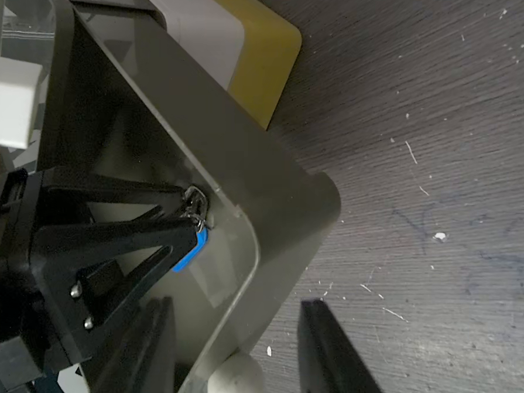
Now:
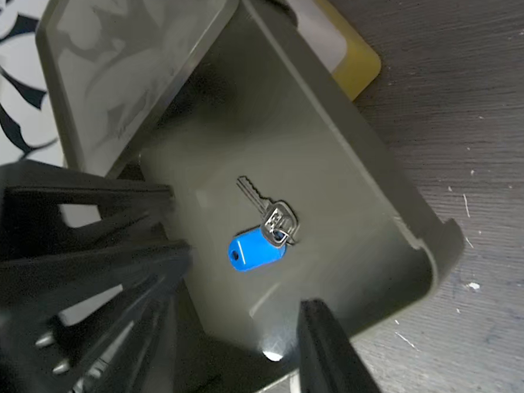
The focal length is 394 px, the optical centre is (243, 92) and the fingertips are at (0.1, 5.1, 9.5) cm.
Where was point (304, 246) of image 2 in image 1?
[219, 228]
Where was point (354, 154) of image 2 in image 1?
[177, 136]
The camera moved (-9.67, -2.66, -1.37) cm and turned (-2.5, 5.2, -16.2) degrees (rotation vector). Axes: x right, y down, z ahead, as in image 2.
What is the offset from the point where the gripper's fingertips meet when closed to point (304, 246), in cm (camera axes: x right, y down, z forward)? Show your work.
Same point in image 1: (219, 228)
Lens distortion: small
Corrected for the turn = (219, 228) rotated by (2.5, -5.2, 16.2) degrees = (149, 194)
Disparity in x = 149 − 304 = -155 px
Pixels from centre = 149 − 243 = -94 px
Depth = (focal length × move right − pixels from centre × move ahead) ÷ disparity = (394 × (-9.67) − (-94) × (-1.37)) ÷ (-155) = (-3809.98 − 128.78) ÷ (-155) = -3938.76 ÷ (-155) = 25.4 cm
Right of the camera ≈ 4.0 cm
Down from the camera ≈ 9.2 cm
Offset = (right, down, depth) − fingertips = (4.0, 9.2, 25.4) − (0.1, 5.1, 9.5) = (3.9, 4.1, 15.9) cm
Between the fingers? no
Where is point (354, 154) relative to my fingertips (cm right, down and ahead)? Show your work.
Same point in image 1: (177, 136)
Lens distortion: small
Corrected for the turn = (177, 136) rotated by (2.5, -5.2, 16.2) degrees = (133, 94)
Disparity in x = 133 − 354 = -221 px
Pixels from centre = 133 − 243 = -110 px
Depth = (focal length × move right − pixels from centre × move ahead) ÷ disparity = (394 × (-9.67) − (-110) × (-1.37)) ÷ (-221) = (-3809.98 − 150.7) ÷ (-221) = -3960.68 ÷ (-221) = 17.9 cm
Right of the camera ≈ 5.1 cm
Down from the camera ≈ 2.6 cm
Offset = (right, down, depth) − fingertips = (5.1, 2.6, 17.9) − (0.1, 5.1, 9.5) = (5.0, -2.5, 8.4) cm
Between the fingers? no
